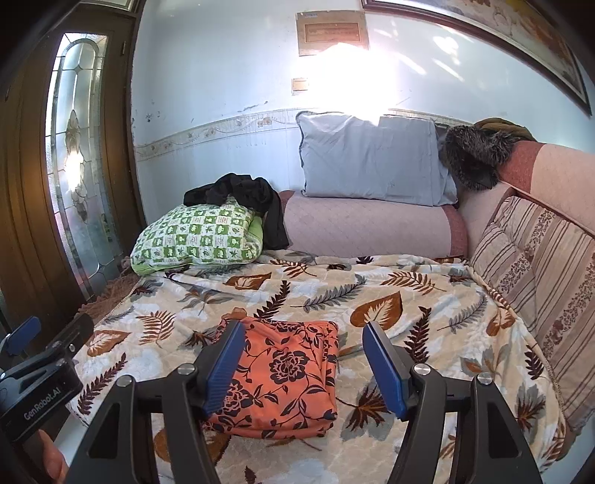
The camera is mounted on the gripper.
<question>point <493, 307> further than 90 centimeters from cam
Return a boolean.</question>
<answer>false</answer>
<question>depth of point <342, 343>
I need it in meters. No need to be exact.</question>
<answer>Roughly 0.47 meters.</answer>
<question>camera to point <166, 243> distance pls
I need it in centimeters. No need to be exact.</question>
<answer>Close to 68 centimeters.</answer>
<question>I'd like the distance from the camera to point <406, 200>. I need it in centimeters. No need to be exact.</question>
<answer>It's 80 centimeters away.</answer>
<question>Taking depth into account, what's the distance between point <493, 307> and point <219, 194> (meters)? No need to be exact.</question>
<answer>Best guess: 1.01 meters.</answer>
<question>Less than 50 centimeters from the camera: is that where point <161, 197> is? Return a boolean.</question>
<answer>false</answer>
